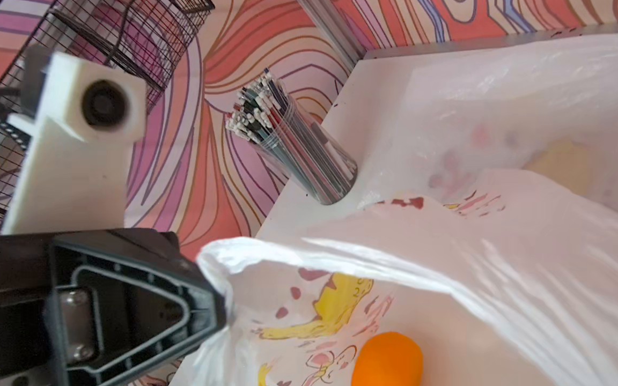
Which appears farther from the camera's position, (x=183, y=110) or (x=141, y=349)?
(x=183, y=110)

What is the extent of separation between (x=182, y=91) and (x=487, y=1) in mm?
473

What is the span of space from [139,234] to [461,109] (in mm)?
394

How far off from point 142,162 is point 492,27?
1.858ft

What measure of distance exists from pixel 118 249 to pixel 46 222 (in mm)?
46

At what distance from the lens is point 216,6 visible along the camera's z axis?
63.3 cm

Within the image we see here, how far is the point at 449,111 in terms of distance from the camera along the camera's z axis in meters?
0.455

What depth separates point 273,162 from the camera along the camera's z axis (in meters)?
0.518

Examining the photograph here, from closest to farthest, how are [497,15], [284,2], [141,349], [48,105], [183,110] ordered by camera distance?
[141,349] < [48,105] < [497,15] < [183,110] < [284,2]

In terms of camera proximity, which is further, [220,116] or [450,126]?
[220,116]

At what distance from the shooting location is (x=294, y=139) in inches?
19.15

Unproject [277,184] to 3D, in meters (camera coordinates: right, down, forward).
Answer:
(-0.060, -0.013, 0.744)

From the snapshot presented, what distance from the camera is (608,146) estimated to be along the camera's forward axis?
0.313 m

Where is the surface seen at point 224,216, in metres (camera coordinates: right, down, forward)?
(-0.155, 0.045, 0.698)

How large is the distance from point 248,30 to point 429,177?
409mm

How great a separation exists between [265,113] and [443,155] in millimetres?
225

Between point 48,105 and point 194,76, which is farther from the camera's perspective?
point 194,76

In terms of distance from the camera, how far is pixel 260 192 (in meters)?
0.726

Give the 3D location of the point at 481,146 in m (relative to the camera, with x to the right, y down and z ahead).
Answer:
(0.203, -0.051, 0.410)

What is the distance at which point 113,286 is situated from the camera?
166mm

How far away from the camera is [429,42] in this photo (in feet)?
2.028

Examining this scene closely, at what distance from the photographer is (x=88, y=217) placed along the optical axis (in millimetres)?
190

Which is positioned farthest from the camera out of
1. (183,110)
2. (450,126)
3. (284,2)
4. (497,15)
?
(284,2)
